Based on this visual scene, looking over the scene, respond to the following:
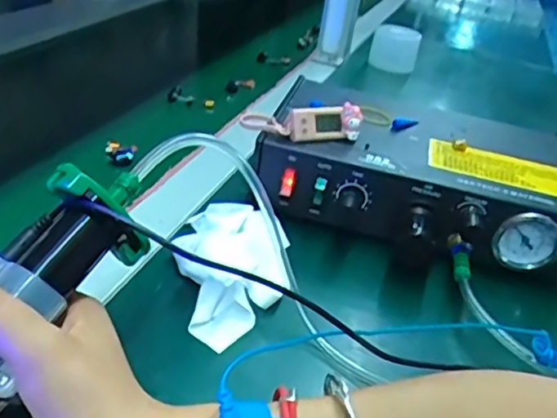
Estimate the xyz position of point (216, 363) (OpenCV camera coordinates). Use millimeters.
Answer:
(-33, 84, 323)

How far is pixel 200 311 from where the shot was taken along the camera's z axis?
1.136 ft

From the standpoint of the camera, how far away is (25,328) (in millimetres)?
214

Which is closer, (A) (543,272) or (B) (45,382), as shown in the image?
(B) (45,382)

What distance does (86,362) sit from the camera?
222 millimetres

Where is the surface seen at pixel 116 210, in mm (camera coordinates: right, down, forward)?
(-69, 1, 252)

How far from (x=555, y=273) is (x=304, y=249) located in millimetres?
176

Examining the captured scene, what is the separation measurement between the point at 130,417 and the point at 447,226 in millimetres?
267

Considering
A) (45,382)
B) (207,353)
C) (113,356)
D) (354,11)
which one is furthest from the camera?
(354,11)

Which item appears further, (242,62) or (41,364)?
(242,62)

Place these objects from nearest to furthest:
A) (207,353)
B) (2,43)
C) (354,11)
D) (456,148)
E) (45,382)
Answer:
(45,382) < (207,353) < (456,148) < (354,11) < (2,43)

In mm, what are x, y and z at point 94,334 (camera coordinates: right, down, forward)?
(-75, 51, 242)

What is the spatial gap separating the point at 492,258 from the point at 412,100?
0.532m

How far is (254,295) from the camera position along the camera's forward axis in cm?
35.1

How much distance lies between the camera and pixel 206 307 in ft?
1.137

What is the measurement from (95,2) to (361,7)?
104.7 centimetres

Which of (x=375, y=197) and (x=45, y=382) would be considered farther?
(x=375, y=197)

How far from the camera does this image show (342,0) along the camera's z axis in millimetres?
769

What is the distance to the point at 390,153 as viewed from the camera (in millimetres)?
429

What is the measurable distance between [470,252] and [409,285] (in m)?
0.050

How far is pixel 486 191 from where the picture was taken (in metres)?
0.408

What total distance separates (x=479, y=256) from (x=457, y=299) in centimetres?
4.1

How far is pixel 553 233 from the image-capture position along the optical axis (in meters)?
0.401
